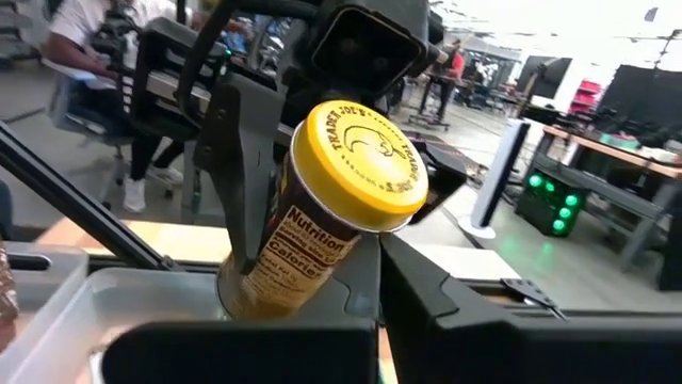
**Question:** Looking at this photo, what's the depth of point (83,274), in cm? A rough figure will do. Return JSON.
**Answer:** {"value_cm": 32}

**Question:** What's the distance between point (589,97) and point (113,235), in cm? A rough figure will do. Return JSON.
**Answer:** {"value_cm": 449}

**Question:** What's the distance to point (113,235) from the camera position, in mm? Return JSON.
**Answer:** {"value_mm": 345}

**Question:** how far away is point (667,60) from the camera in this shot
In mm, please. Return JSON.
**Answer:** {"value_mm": 3130}

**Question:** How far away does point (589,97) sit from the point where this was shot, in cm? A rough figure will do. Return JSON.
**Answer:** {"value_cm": 364}

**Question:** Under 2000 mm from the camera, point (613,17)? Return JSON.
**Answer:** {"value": false}

